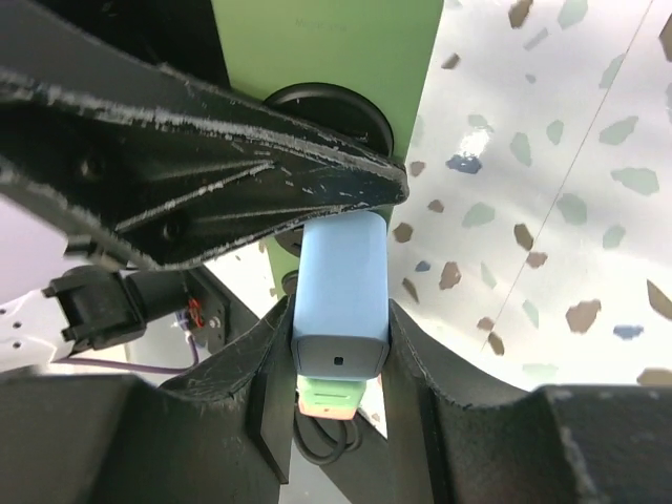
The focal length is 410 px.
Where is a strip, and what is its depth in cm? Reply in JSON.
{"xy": [327, 46], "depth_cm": 8.7}
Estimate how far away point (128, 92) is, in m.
0.08
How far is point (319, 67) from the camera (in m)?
0.09
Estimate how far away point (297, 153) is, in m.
0.10
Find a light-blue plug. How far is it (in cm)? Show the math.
Pixel: (337, 289)
Edges: (296, 296), (387, 296)
Span in pixels = 387 - 296 = 91 px
Actual span ≈ 2.6 cm
Distance = focal length × actual span / span in pixels = 410 × 2.6 / 91 = 11.7 cm
